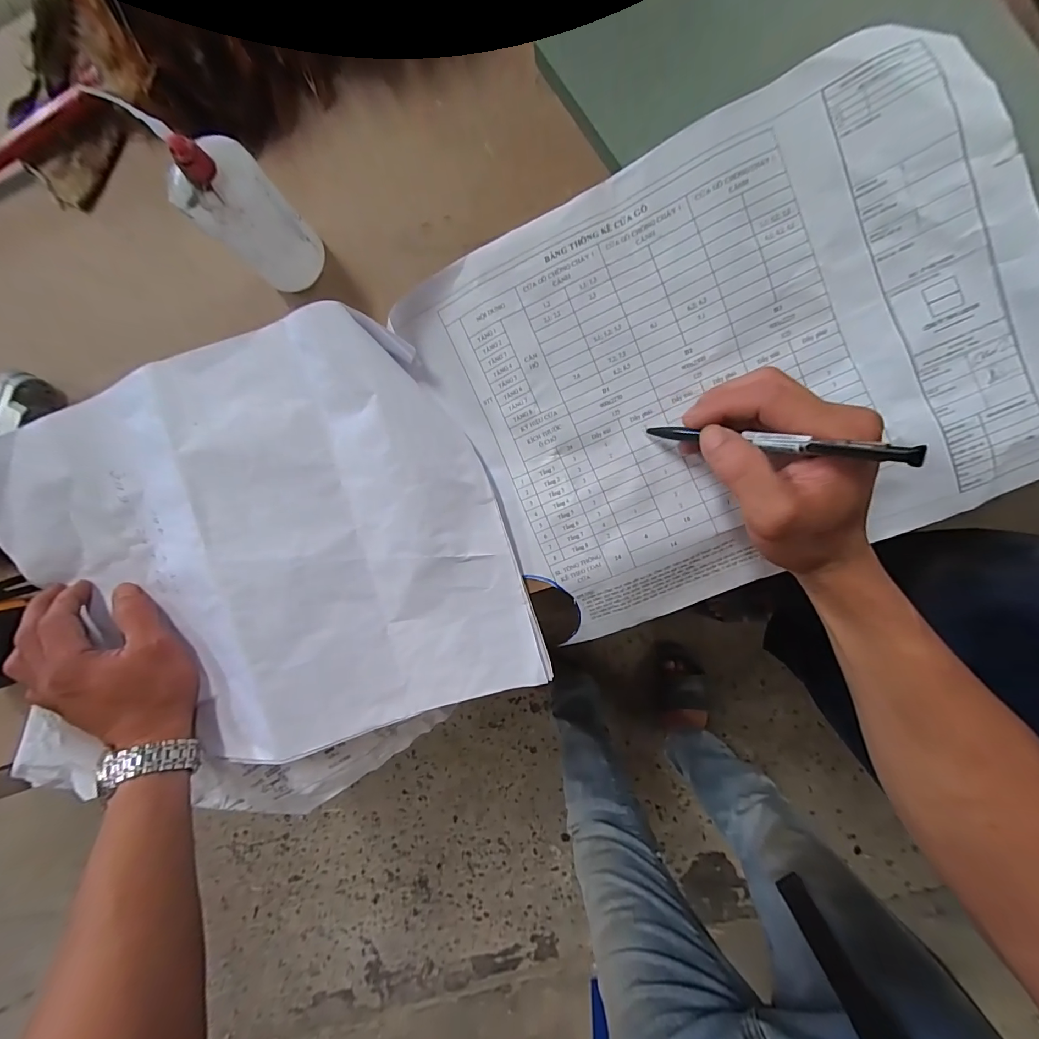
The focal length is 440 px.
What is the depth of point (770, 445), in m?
0.24
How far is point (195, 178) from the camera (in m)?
0.26
